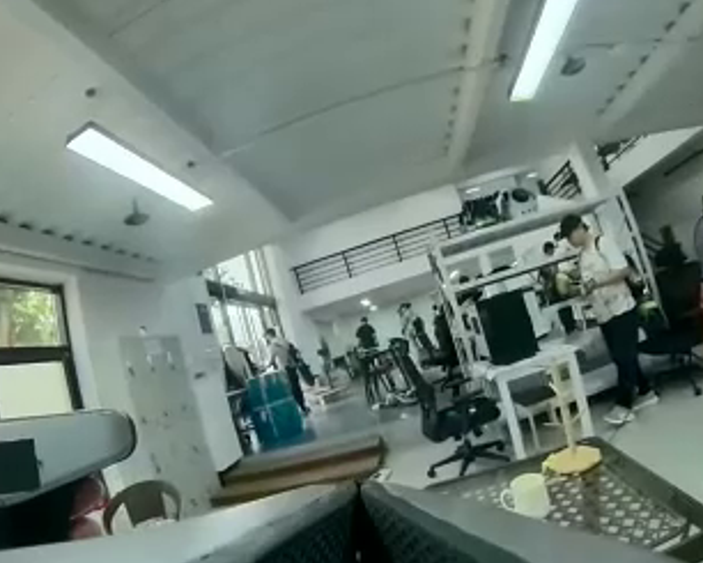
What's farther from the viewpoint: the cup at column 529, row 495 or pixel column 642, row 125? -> pixel column 642, row 125
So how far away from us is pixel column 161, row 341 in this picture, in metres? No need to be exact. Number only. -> 3.3
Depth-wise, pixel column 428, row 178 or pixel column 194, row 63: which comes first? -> pixel column 194, row 63
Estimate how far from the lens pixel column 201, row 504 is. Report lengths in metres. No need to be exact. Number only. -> 2.8
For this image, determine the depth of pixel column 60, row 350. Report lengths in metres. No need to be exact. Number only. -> 2.7
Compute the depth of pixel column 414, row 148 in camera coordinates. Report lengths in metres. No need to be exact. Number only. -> 3.3
